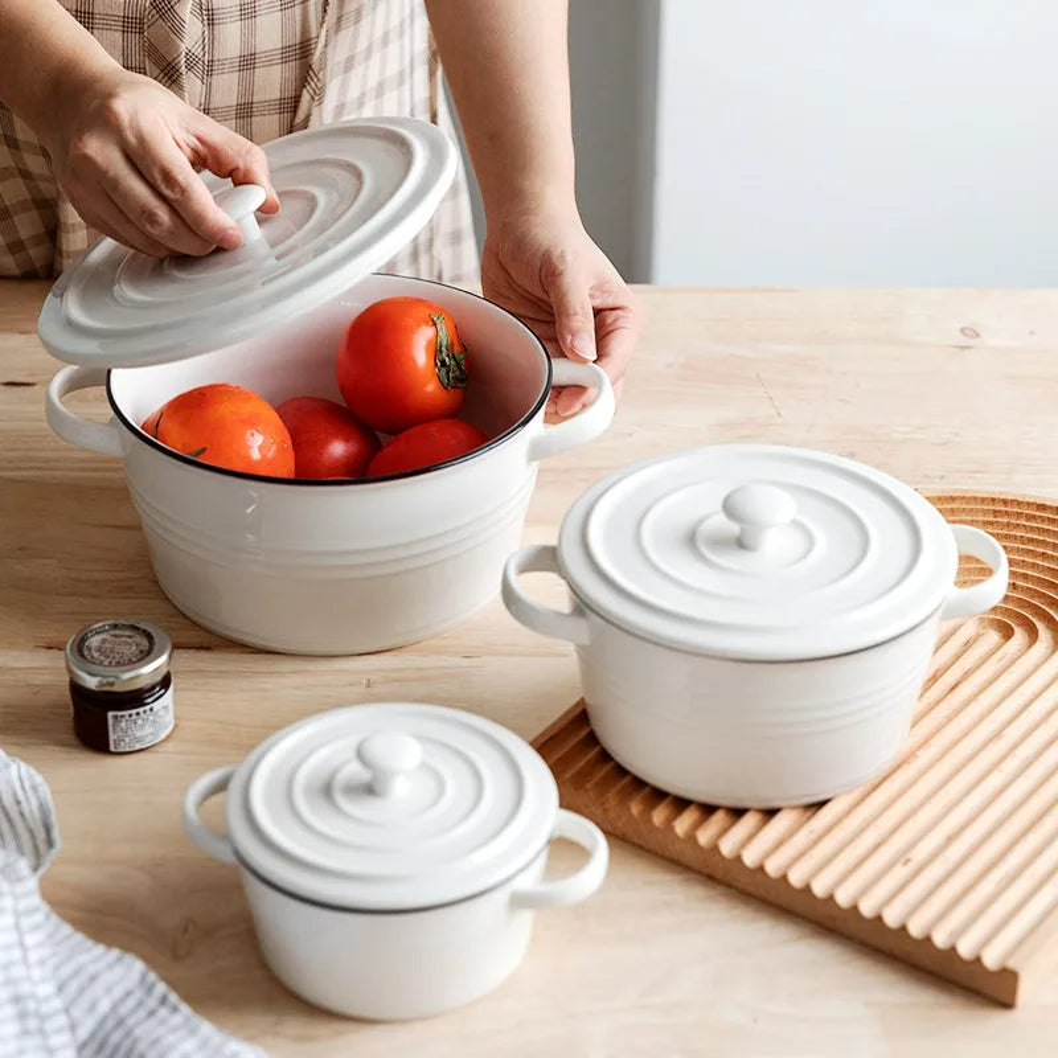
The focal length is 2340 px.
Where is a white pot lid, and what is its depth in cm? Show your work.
Position in the image: (275, 253)
Endpoints: (53, 352), (454, 146)
Span in the image = sqrt((454 - 53)^2 + (352 - 146)^2) = 451 px
Physical span ≈ 19.5 cm
Depth = focal length * physical span / span in the image = 2340 * 19.5 / 451 = 101.2 cm
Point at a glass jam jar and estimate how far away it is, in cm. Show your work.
Position in the image: (121, 685)
Endpoints: (117, 620), (124, 751)
Span in the image = sqrt((124 - 117)^2 + (751 - 620)^2) = 131 px
Physical span ≈ 5.4 cm
Depth = focal length * physical span / span in the image = 2340 * 5.4 / 131 = 96.5 cm
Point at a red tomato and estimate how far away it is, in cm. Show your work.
Position in the image: (225, 430)
Endpoints: (155, 411), (292, 448)
Span in the image = sqrt((292 - 155)^2 + (448 - 411)^2) = 142 px
Physical span ≈ 6.2 cm
Depth = focal length * physical span / span in the image = 2340 * 6.2 / 142 = 102.2 cm
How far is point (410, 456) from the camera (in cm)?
104.9
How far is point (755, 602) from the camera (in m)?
0.895
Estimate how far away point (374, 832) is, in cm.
82.6
